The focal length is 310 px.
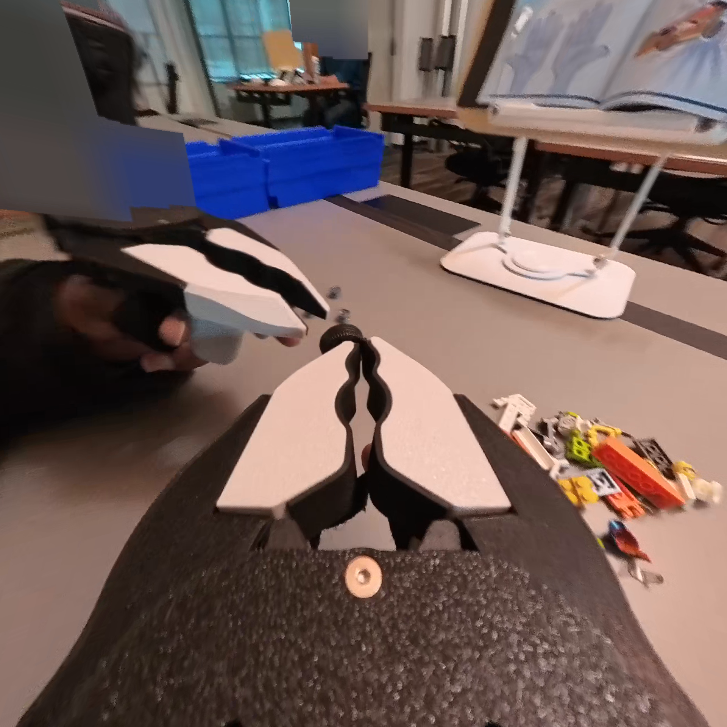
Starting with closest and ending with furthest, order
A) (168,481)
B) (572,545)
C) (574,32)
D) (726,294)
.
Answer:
(572,545) → (168,481) → (574,32) → (726,294)

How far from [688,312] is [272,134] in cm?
84.7

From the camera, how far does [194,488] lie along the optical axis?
0.221ft

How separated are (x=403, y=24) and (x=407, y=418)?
5785 mm

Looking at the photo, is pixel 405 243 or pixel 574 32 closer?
pixel 574 32

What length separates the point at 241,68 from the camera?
14.915 ft

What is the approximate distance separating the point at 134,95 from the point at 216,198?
1.477 feet

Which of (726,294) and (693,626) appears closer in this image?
(693,626)

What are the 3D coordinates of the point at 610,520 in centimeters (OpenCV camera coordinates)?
(14.5, 9.2, 17.9)

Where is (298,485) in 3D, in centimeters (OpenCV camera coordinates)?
(-1.5, 2.7, 6.8)

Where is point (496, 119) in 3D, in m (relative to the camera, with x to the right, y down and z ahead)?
(0.154, -0.282, 0.353)

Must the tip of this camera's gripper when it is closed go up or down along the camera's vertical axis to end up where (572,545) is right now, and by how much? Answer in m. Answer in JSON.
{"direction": "down", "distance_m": 0.043}

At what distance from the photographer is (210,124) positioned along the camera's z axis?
1179 millimetres

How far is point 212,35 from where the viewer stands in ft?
13.981

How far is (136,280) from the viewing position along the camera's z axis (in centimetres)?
13.6

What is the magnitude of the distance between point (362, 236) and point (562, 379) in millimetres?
391

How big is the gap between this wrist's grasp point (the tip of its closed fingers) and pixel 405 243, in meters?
0.414

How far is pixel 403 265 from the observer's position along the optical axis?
0.449m

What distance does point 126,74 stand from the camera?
0.482 feet

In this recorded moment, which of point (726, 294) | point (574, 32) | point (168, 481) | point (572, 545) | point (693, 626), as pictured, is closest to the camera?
point (572, 545)

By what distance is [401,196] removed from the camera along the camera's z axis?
0.690 metres

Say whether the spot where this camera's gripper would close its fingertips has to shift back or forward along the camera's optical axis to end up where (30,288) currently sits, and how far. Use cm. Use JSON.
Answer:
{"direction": "forward", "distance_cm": 7.9}

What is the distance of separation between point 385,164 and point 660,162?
4414 mm

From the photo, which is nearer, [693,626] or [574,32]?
[693,626]

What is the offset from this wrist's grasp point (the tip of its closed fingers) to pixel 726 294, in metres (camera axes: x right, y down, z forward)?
(0.453, -0.078, 0.236)

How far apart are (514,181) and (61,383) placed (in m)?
0.545

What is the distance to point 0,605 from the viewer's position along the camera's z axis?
0.546ft
